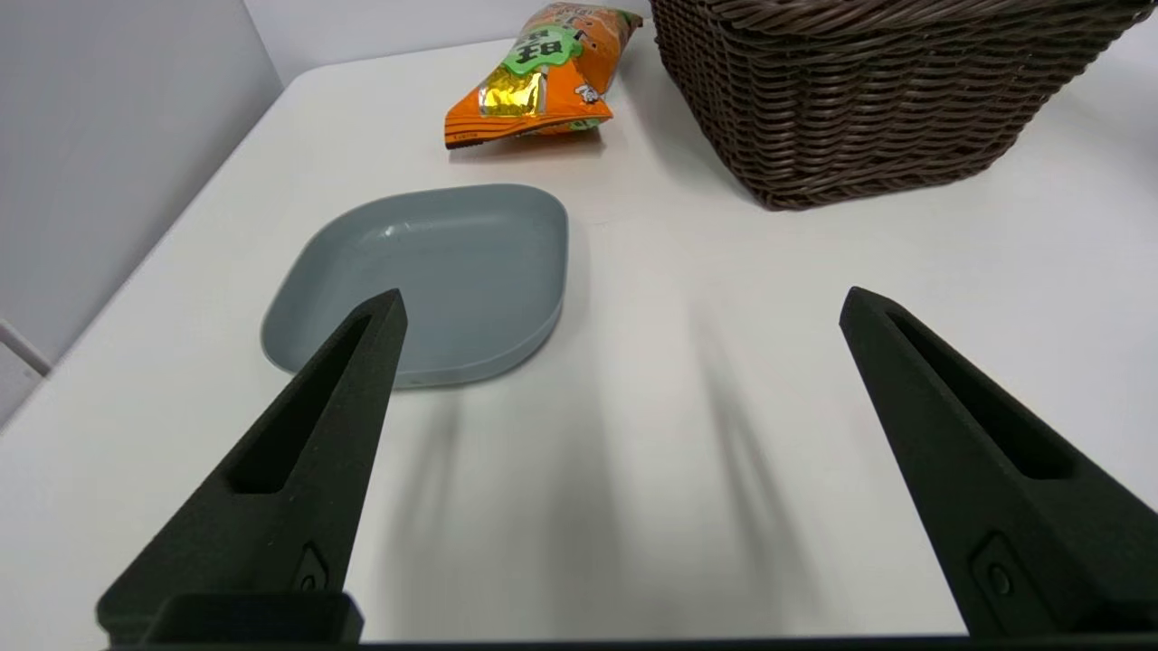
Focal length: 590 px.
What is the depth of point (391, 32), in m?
0.569
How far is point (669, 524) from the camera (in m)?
0.192
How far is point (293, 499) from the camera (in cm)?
7.2
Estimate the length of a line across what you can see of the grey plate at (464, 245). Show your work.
Physical span ≈ 13.8 cm
Edges: (275, 297), (565, 278)
Apparent span = √((565 − 275)² + (297 − 278)²) = 291 px
